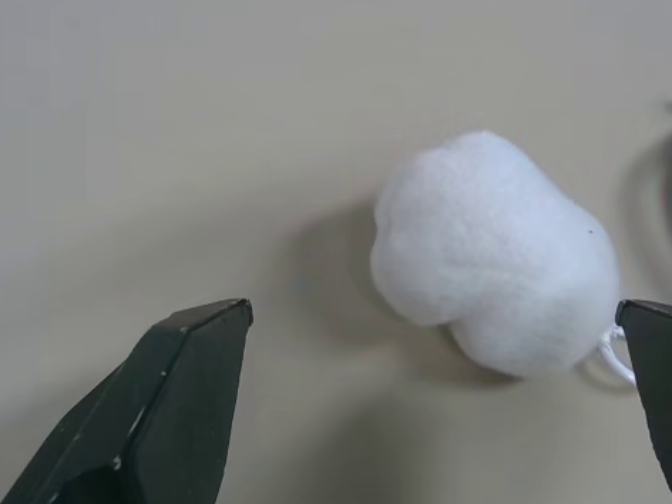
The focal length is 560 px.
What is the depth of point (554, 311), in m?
0.12
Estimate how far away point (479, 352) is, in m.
0.13
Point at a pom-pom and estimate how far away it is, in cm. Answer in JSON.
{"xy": [494, 251], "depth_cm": 11.8}
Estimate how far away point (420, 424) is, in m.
0.13
